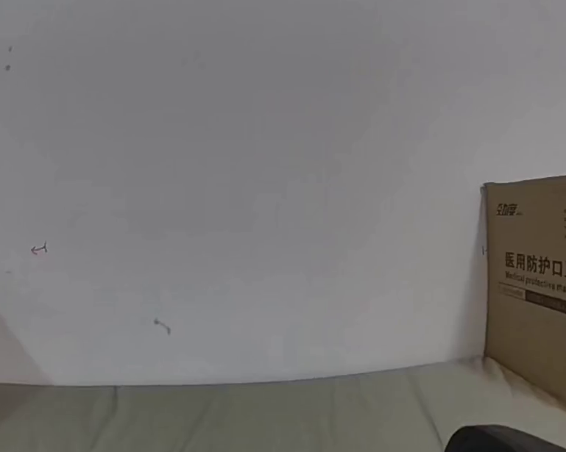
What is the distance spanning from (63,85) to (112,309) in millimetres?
637

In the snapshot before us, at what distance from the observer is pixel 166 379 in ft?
3.424

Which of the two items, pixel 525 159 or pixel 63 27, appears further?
pixel 525 159

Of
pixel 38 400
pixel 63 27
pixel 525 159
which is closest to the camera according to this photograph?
pixel 38 400

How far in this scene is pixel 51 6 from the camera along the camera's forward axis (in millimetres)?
990

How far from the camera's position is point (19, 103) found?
3.232 ft

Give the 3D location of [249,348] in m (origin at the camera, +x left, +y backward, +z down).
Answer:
(0.083, -1.070, 0.323)

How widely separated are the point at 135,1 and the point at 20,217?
2.279 ft

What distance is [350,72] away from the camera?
1.095 metres

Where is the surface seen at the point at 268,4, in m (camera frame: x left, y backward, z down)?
(0.021, -1.065, -0.616)

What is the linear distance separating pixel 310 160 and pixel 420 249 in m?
0.388

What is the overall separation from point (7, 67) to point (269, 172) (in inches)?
32.38

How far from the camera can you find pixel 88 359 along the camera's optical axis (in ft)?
3.335

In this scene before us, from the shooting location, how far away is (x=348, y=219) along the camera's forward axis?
110.1 centimetres

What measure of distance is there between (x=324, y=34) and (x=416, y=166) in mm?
439

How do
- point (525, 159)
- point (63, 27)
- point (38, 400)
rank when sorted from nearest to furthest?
point (38, 400) → point (63, 27) → point (525, 159)

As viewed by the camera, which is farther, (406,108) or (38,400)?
(406,108)

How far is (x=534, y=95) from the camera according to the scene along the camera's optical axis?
45.48 inches

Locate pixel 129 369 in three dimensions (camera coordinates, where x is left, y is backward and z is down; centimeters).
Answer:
(40.5, -103.1, 39.0)

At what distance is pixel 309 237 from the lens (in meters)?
1.089

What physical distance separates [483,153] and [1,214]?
4.562 feet

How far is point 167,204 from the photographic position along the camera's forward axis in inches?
41.06

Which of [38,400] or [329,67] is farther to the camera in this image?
[329,67]
